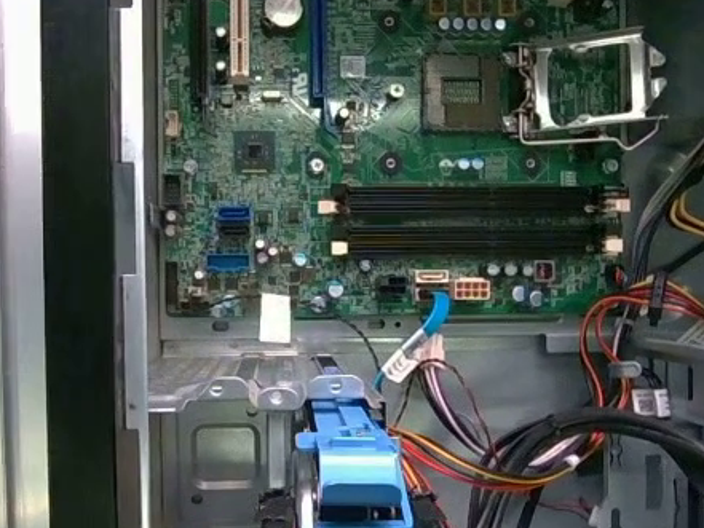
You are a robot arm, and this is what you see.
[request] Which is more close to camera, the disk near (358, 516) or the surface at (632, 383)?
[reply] The disk near (358, 516)
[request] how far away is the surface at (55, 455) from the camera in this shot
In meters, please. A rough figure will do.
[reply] About 0.16 m
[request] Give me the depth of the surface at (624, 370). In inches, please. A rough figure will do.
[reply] About 12 in
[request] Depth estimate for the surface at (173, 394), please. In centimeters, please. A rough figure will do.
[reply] About 19 cm
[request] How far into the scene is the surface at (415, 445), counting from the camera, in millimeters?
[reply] About 287 mm
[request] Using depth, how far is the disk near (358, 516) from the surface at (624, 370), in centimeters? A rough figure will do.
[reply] About 22 cm
